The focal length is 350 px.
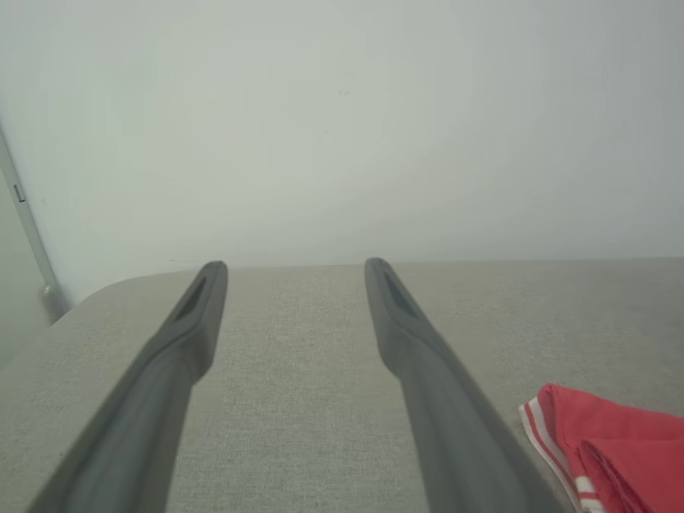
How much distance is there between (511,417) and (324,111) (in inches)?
21.22

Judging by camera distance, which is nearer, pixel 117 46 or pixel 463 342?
pixel 463 342

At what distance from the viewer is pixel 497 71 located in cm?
60.6

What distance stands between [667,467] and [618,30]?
2.252 feet

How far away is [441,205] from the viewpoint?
0.699 m

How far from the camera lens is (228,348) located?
0.354 metres

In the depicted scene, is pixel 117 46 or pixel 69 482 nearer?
pixel 69 482

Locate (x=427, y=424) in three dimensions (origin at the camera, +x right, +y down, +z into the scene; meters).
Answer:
(0.016, 0.032, 0.068)

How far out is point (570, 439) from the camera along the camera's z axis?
23.2 centimetres

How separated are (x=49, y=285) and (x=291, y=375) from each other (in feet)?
2.423

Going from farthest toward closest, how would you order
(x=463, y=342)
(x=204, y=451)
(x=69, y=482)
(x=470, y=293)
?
(x=470, y=293) → (x=463, y=342) → (x=204, y=451) → (x=69, y=482)

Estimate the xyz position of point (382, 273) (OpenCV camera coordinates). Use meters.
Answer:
(0.011, 0.005, 0.098)

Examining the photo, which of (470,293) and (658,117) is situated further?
(658,117)

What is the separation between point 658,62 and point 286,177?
68.9 centimetres

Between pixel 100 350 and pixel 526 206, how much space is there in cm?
74.5

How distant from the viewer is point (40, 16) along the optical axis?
1.726ft

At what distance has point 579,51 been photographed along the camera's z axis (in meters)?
0.598

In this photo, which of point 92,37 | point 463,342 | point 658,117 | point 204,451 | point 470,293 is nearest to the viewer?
point 204,451

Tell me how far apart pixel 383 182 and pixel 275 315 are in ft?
1.236

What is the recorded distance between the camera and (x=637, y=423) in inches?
10.20

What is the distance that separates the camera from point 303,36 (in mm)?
569

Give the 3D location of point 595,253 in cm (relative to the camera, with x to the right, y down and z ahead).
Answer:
(52.5, -0.7, 75.3)

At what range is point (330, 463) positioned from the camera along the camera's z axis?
0.248 meters
